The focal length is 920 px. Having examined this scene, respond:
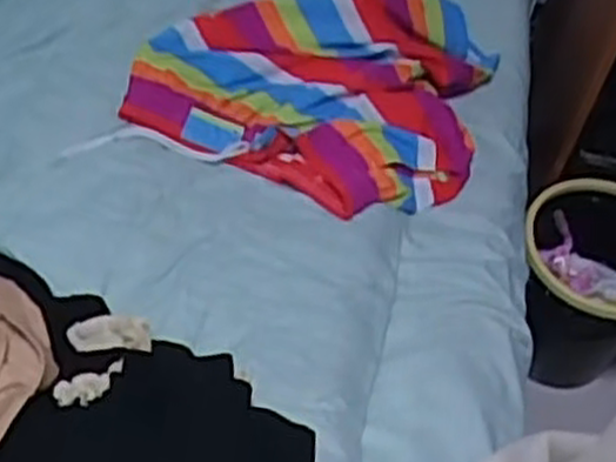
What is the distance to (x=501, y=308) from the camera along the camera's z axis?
1.172m

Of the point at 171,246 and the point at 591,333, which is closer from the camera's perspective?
the point at 171,246

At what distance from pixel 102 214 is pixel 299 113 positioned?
29.6 cm

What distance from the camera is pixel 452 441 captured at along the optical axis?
104.7cm

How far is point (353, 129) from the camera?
48.04 inches

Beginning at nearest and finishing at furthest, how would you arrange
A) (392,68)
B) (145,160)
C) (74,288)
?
(74,288) < (145,160) < (392,68)

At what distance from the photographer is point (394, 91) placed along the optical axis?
4.059ft

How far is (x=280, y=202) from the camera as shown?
1.156 m

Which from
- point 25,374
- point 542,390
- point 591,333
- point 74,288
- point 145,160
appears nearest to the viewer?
point 25,374

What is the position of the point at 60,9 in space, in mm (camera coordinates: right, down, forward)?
(-325, -291, 1210)

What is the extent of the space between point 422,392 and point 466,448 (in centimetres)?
8.0

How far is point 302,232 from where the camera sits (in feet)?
3.732

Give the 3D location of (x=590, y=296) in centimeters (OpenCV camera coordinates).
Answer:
(48.0, 11.2, 155.1)

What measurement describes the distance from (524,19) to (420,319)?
1.035m

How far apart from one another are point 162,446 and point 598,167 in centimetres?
95.3

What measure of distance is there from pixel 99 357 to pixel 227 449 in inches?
6.30

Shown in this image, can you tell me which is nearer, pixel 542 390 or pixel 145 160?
pixel 145 160

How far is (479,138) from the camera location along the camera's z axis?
1.285m

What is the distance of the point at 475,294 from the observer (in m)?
1.180

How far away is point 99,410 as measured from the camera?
87.8 centimetres

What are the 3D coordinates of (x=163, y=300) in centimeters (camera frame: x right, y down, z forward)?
(-16.2, 7.8, 103.5)

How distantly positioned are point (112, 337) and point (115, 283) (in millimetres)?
102
